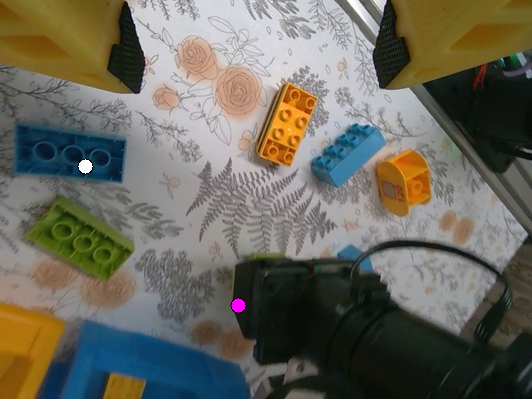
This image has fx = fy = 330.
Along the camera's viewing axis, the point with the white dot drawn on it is 9 inches out.
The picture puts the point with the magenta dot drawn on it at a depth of 10 inches.
